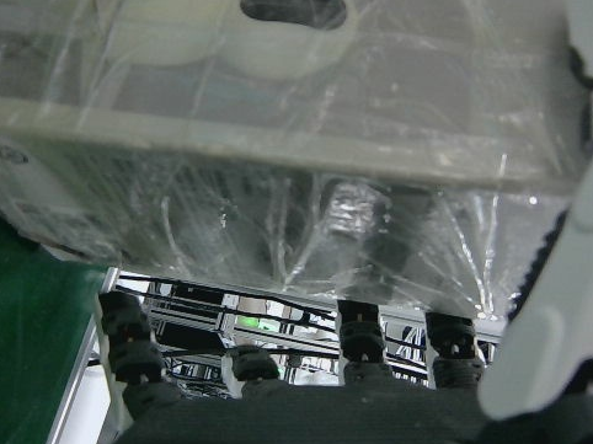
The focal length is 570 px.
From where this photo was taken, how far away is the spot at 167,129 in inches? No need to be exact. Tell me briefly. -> Looks like 5 in.
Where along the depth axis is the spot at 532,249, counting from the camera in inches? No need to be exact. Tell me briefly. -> I'd say 5 in.
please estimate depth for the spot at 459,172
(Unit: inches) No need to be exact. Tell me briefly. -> The spot at 459,172 sits about 4 in away.
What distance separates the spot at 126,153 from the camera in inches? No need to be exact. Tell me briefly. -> Depth: 5 in.
